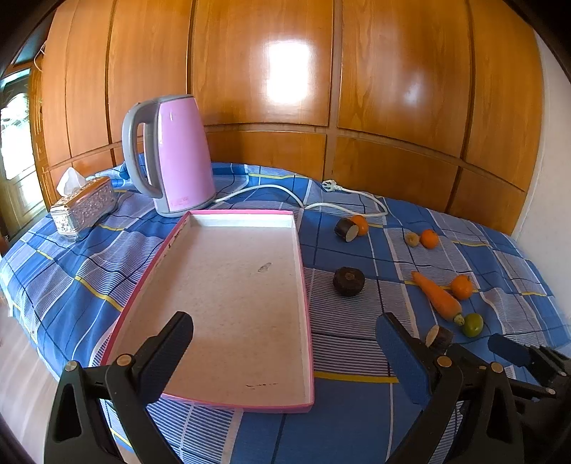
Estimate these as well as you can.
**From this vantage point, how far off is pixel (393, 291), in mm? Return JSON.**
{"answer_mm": 268}

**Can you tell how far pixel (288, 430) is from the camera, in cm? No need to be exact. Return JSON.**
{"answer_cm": 13}

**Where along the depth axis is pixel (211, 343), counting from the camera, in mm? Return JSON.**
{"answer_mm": 191}

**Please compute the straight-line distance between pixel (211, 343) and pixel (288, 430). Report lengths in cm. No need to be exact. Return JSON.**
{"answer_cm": 11}

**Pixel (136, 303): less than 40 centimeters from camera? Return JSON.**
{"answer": true}

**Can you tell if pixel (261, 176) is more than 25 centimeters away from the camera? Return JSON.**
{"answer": true}

